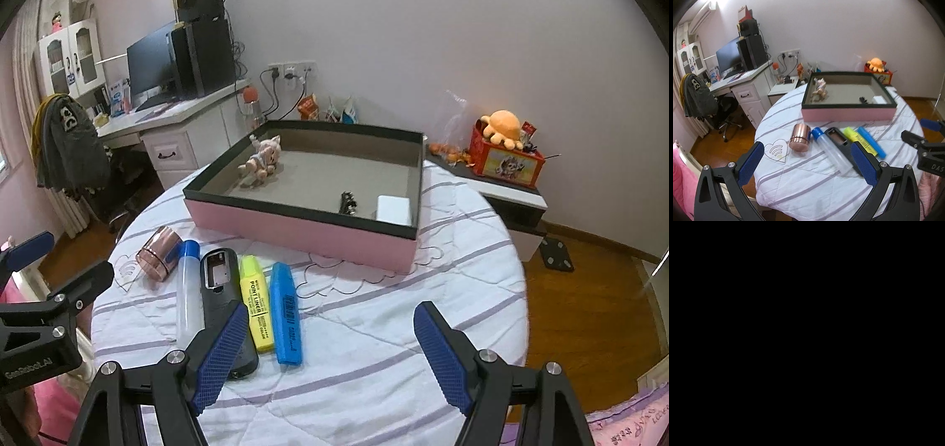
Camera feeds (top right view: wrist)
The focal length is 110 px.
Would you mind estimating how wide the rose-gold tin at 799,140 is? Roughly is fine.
approximately 4 centimeters
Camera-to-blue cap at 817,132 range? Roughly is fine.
approximately 23 centimeters
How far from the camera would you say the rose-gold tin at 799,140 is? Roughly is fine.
approximately 21 centimeters
